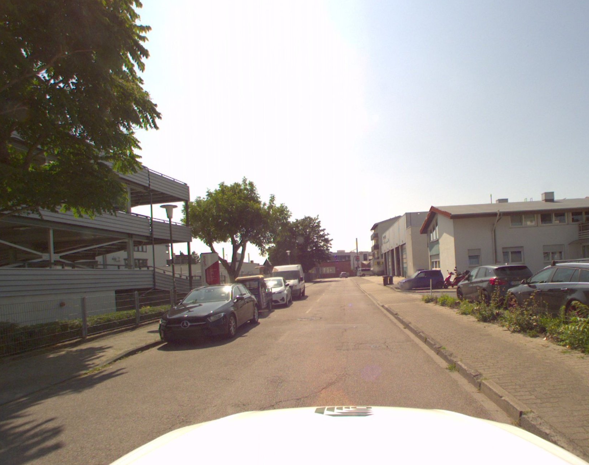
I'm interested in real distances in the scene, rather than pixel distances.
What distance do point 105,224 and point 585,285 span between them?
807 inches

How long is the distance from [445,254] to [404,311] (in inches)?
731

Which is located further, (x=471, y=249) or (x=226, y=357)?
(x=471, y=249)

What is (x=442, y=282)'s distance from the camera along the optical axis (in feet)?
78.0

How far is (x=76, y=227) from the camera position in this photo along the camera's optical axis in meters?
18.2

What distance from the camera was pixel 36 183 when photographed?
10352mm

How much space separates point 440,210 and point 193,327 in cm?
2425

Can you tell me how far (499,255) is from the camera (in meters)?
25.1

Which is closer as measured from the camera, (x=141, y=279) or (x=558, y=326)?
(x=558, y=326)

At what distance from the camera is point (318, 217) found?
68669mm

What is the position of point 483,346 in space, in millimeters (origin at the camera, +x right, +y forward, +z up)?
(3348, 5598, -1955)

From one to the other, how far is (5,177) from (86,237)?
14.5 metres

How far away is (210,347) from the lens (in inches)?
315

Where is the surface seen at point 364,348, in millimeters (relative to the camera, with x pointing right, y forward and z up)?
(1421, 6623, -2281)

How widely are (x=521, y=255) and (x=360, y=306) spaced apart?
17092mm

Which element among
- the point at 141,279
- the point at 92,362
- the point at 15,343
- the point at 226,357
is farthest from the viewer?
the point at 141,279

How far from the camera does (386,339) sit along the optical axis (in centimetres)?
748

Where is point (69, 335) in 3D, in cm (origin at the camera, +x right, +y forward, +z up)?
(-600, 1008, -281)

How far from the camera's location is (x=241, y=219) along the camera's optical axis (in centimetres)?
2981

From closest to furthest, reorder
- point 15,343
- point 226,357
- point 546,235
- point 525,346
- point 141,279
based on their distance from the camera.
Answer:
point 525,346 → point 226,357 → point 15,343 → point 141,279 → point 546,235

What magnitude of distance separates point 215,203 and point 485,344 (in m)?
25.2

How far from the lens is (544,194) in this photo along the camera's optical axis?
2818 cm

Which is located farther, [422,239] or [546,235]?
[422,239]
